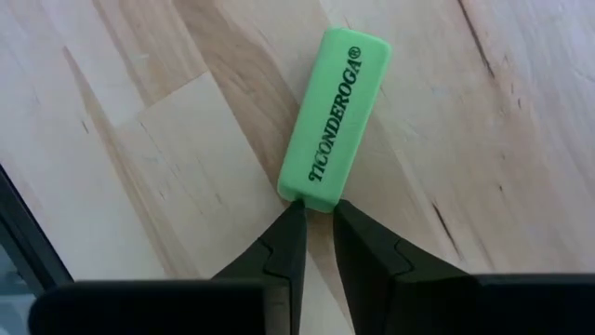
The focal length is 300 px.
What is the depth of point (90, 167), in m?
0.119
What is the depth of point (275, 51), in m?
0.103
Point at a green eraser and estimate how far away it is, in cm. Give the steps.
Location: (336, 117)
Endpoints: (306, 205), (361, 32)
Size in the image = √((361 − 306)² + (205 − 32)²) = 182 px
Real size ≈ 5.5 cm
Depth = focal length × real size ÷ size in the image = 300 × 5.5 ÷ 182 = 9.1 cm
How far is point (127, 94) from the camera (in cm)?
11.3
